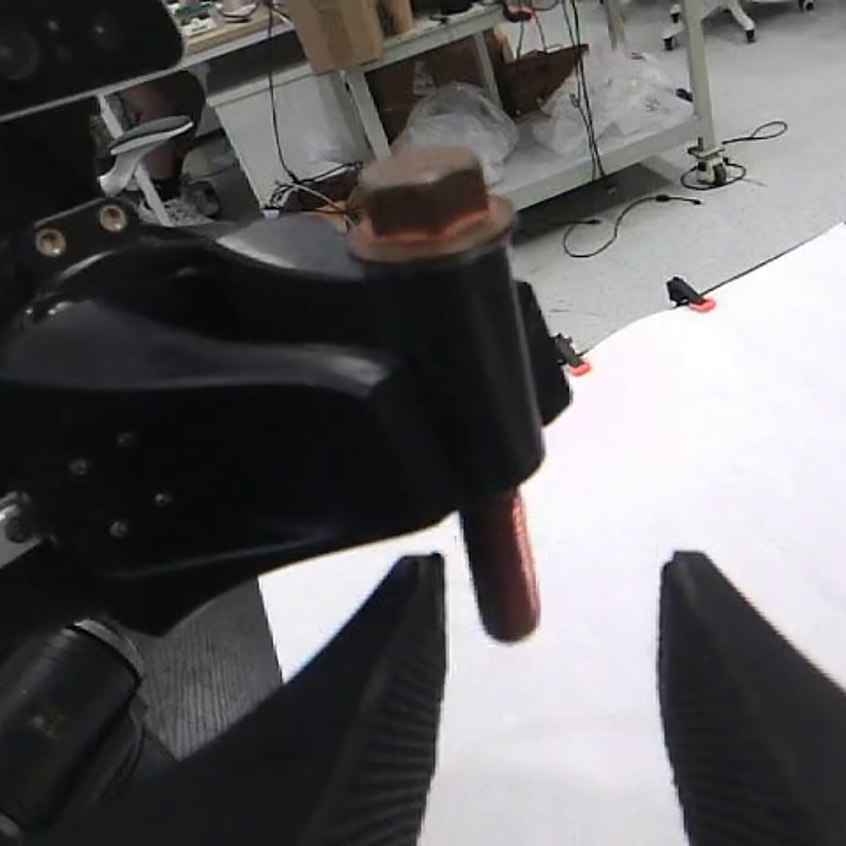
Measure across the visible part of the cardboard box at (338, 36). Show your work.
Actual size ≈ 19.3 cm
Endpoints: (298, 36), (383, 36)
Size in the image = 383 - 298 = 85 px
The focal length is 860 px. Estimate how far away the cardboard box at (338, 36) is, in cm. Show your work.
Depth = focal length × actual size / size in the image = 860 × 19.3 / 85 = 195.3 cm
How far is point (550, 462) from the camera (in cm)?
64.1
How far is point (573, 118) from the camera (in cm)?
247.4
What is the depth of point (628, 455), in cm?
62.8
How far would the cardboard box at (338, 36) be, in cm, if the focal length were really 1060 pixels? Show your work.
Depth = focal length × actual size / size in the image = 1060 × 19.3 / 85 = 240.7 cm
